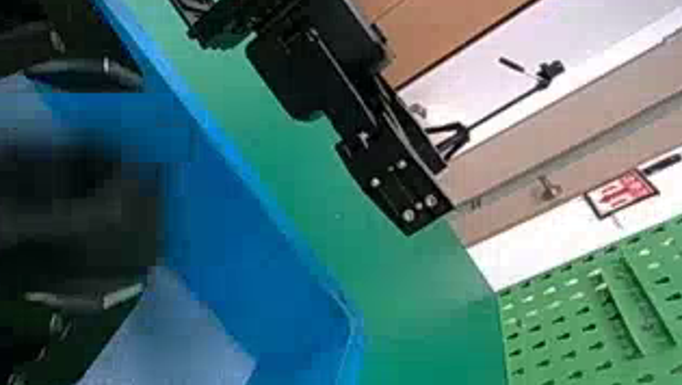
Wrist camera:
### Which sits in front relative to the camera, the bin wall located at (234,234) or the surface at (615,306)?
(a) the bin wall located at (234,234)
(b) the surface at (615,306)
(a)

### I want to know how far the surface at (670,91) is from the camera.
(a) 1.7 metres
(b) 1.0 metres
(a)

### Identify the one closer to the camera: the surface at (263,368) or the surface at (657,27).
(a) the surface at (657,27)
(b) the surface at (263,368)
(b)

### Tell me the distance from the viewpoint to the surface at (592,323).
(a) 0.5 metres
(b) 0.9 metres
(b)

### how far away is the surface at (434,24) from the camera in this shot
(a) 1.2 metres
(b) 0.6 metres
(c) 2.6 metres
(c)

